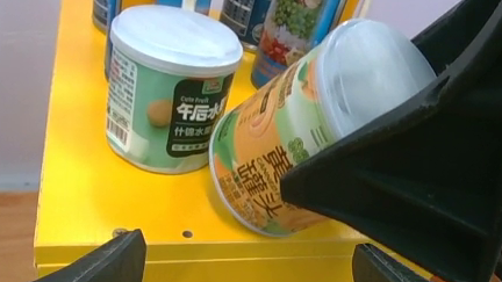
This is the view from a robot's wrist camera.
the white-lidded can near [177, 57] span:
3.5 in
width (the white-lidded can near [177, 57]):
2.4 in
the white-lidded can near [177, 57] camera depth:
8.3 in
